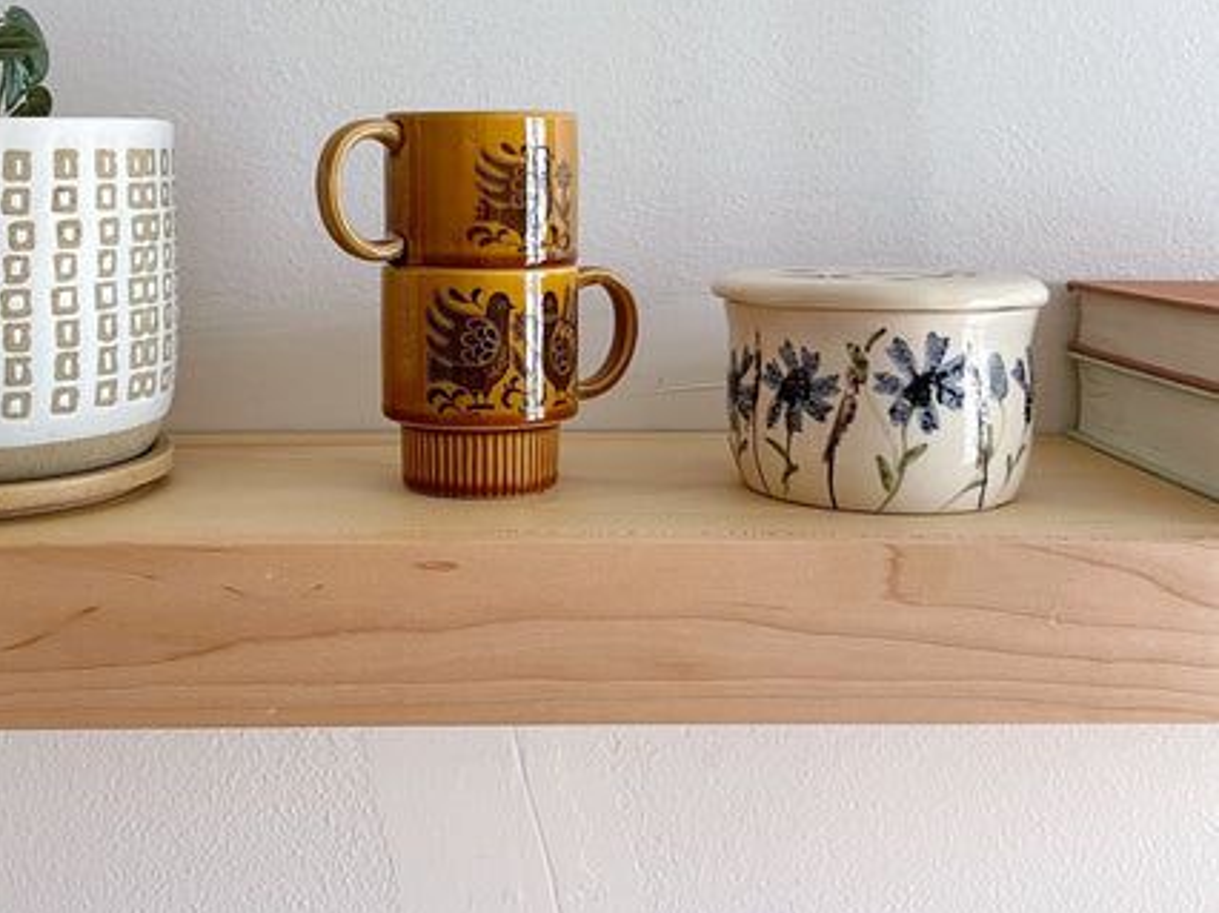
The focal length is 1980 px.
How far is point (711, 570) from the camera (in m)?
0.727
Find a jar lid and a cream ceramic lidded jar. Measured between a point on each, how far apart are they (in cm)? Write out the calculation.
Jar lid: pixel (882, 290), depth ≈ 77.0 cm
Cream ceramic lidded jar: pixel (879, 387), depth ≈ 77.0 cm
Gap across the image ≈ 3.8 cm
Depth gap = 77.0 − 77.0 = 0.0 cm
Straight-line distance = √(gap across the image² + depth gap²) = √(3.8² + 0.0²) = 3.8 cm
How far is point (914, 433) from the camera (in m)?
0.768
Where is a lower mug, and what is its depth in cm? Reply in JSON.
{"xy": [490, 370], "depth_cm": 79.5}
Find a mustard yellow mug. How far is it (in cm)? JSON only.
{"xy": [462, 187], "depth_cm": 79.9}
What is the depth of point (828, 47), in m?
0.934
